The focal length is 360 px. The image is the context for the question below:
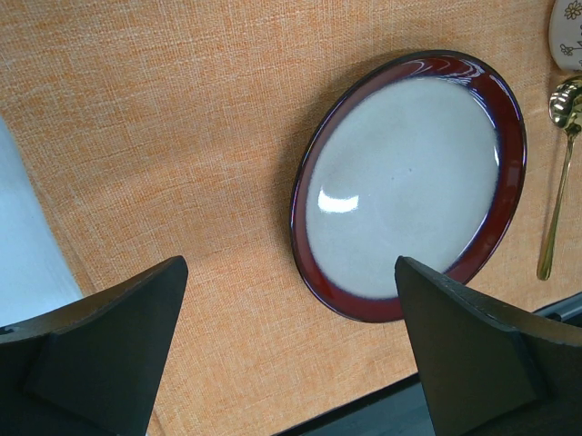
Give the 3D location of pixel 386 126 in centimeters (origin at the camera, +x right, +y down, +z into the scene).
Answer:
(6.2, -6.5, 23.8)

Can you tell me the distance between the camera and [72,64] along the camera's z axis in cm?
16.3

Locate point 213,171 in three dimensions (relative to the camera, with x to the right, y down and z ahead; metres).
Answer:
(-0.049, -0.032, 0.216)

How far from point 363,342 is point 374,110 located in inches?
7.70

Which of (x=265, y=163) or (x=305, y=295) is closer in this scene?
(x=265, y=163)

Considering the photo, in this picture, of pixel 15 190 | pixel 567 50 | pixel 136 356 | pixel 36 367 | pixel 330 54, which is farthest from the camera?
pixel 567 50

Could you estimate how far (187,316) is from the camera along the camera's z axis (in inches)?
9.53

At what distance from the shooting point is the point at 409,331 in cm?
13.2

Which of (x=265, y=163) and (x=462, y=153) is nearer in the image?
(x=265, y=163)

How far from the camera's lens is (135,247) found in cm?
21.0

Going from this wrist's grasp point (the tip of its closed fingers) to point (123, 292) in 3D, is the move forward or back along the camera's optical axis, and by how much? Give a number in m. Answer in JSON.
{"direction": "back", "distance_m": 0.048}

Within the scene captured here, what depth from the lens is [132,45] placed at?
171mm

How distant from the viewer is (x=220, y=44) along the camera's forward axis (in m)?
0.189

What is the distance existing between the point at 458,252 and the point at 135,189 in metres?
0.257

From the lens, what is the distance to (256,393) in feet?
0.930

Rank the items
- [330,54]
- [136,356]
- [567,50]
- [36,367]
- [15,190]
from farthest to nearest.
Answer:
[567,50] > [330,54] > [15,190] > [136,356] > [36,367]

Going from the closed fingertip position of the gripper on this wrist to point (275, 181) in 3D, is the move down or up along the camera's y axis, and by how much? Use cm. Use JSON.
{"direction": "up", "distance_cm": 4.5}

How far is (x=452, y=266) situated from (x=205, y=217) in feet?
0.696

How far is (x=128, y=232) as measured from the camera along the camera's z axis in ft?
0.674

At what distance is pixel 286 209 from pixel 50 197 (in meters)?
0.134

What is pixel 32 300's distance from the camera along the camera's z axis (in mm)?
209

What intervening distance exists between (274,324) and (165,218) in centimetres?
11.7

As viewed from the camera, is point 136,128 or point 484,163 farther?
point 484,163

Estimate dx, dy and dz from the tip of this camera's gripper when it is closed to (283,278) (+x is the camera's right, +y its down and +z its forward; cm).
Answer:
(-0.6, 2.3, 11.2)

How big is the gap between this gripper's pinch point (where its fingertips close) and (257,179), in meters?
0.093

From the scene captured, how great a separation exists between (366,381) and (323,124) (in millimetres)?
232

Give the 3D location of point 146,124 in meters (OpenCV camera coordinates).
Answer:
(-0.078, -0.053, 0.189)
